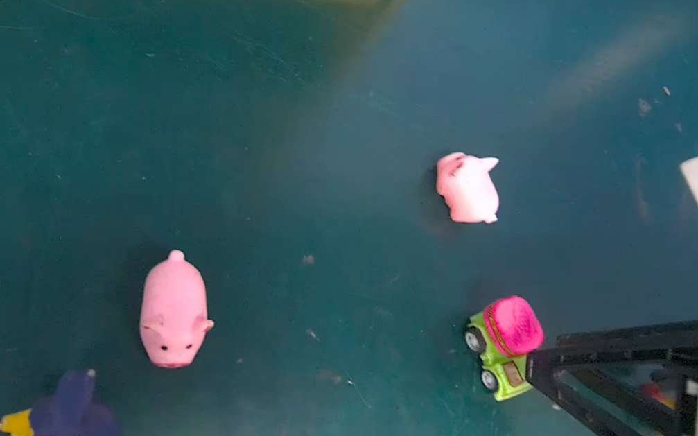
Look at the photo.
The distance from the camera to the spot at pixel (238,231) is 9.9 inches.
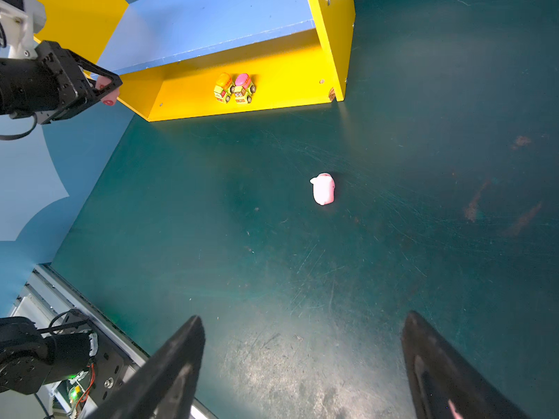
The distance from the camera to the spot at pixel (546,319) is 8.6 inches.
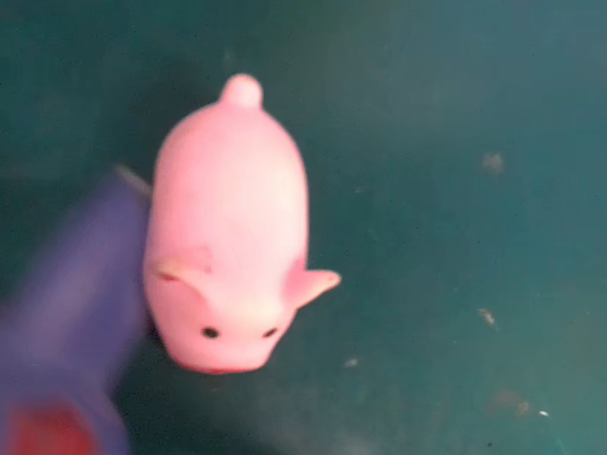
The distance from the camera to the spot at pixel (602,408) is 5.7 inches.
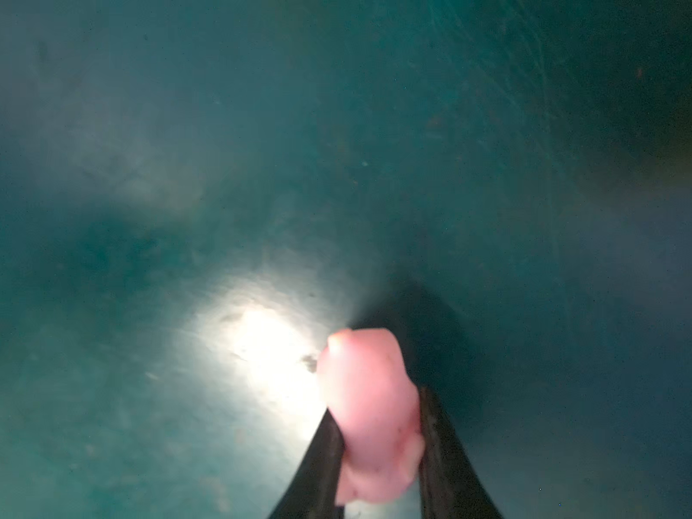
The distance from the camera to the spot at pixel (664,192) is 3.4 inches.
